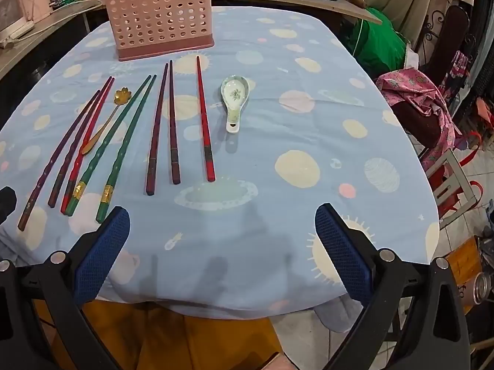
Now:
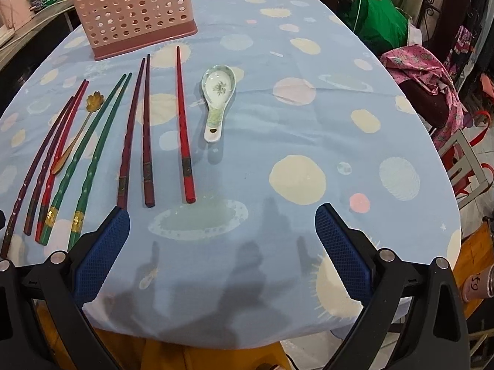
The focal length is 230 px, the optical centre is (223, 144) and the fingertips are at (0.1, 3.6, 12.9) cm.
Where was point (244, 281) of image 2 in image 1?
[253, 244]
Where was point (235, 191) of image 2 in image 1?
[248, 174]
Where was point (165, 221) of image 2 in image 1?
[189, 195]
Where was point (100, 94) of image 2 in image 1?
[128, 90]
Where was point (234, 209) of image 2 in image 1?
[246, 188]
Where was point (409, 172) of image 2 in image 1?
[390, 171]
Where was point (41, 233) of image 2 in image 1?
[67, 205]
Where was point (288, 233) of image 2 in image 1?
[288, 209]
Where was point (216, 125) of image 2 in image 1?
[235, 121]
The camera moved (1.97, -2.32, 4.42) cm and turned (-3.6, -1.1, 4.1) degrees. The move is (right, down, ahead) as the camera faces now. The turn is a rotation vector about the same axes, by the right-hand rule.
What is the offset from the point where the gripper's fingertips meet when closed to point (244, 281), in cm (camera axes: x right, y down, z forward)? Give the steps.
Same point in image 1: (253, 244)
Lens distortion: too large to triangulate
Depth by eye ≈ 13.5 cm
Right of the camera ≈ 1.4 cm
Down from the camera ≈ 9.3 cm
From the fingertips = (right, down, depth) − fingertips = (1.4, 9.3, 13.5) − (0.1, 3.6, 12.9) = (1.3, 5.7, 0.6) cm
Would the fingertips close on that exact spot? no
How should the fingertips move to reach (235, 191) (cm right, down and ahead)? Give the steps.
Same point in image 1: (248, 174)
Lens distortion: small
Without the rotation = (248, 174) rotated by (3.6, 1.1, -4.1) degrees = (254, 157)
Disparity in y = 157 − 191 = -34 px
Pixels from centre = 157 − 144 = 13 px
Depth = (focal length × move down − pixels from centre × move ahead) / disparity = (230 × (-2.32) − 13 × 4.42) / (-34) = (-533.6 − 57.46) / (-34) = -591.06 / (-34) = 17.4 cm
Right of the camera = (x − centre x) × depth / focal length = (235 − 223) × 17.4 / 230 = 0.9 cm
Down from the camera = (y − centre y) × depth / focal length = (191 − 144) × 17.4 / 230 = 3.6 cm
From the fingertips = (right, down, depth) − fingertips = (0.9, 3.6, 17.4) − (0.1, 3.6, 12.9) = (0.8, 0.0, 4.5) cm
Would the fingertips close on that exact spot? no
